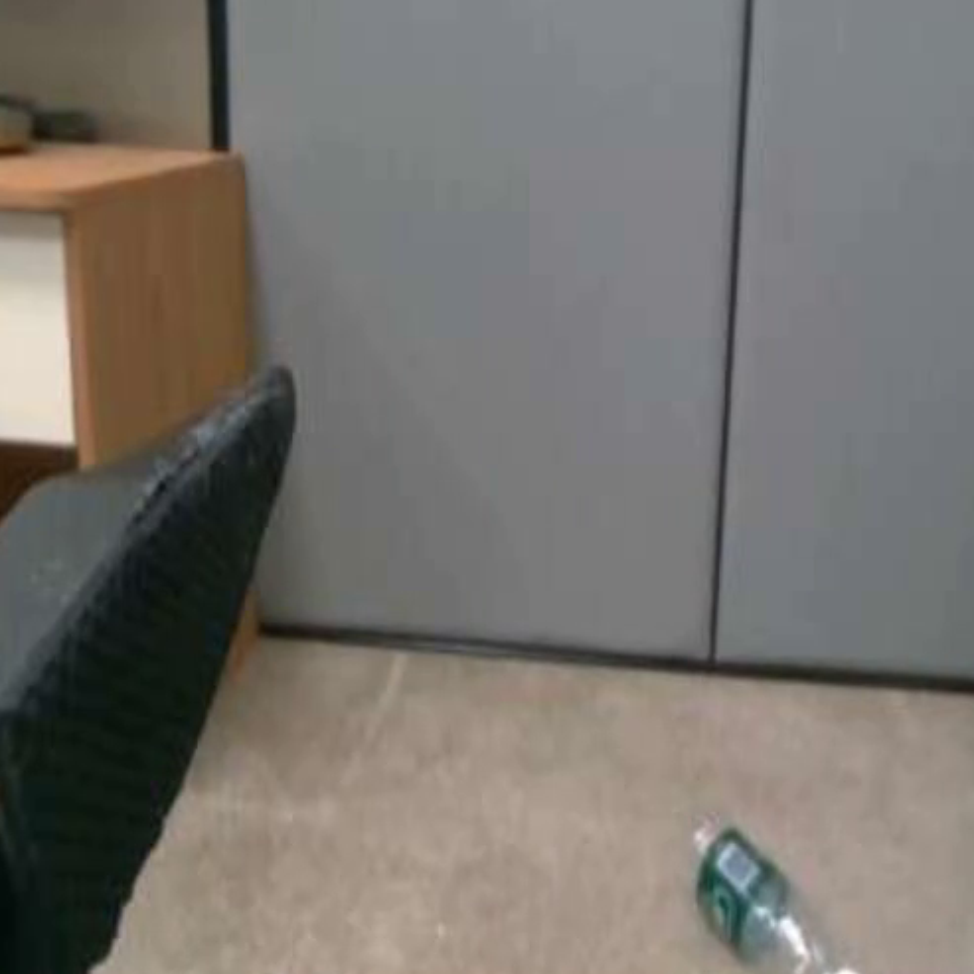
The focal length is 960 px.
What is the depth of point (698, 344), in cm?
102.5
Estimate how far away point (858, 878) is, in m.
0.815
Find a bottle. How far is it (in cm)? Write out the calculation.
Position in the image: (753, 909)
Edges: (732, 951), (798, 900)
Span in the image = √((798 - 732)² + (951 - 900)²) = 83 px
Physical span ≈ 6.1 cm
Distance = focal length × physical span / span in the image = 960 × 6.1 / 83 = 70.6 cm
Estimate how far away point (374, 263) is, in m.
1.023
